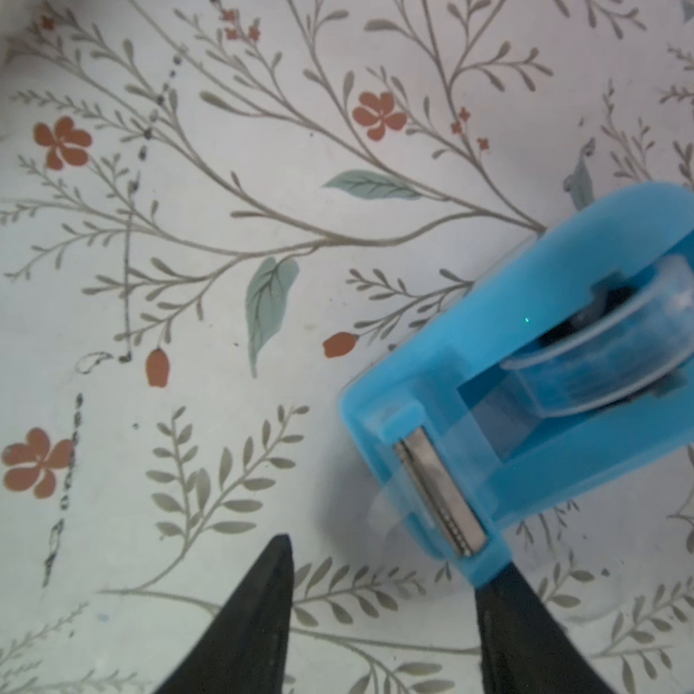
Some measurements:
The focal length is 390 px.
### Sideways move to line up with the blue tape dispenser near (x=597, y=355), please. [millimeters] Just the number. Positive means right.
41

